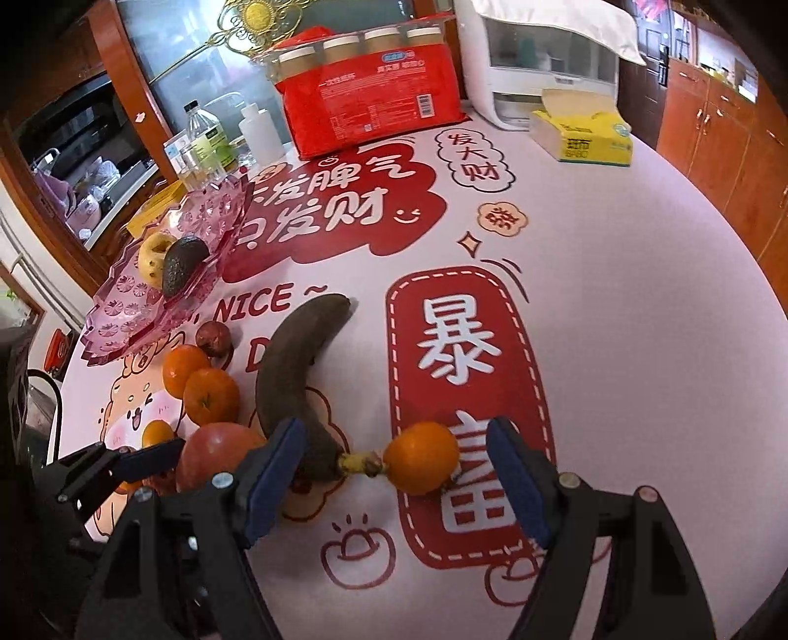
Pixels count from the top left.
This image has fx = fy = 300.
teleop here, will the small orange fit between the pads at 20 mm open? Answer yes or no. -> No.
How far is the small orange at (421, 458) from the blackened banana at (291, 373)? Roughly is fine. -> 99 mm.
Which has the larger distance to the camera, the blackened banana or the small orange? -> The blackened banana.
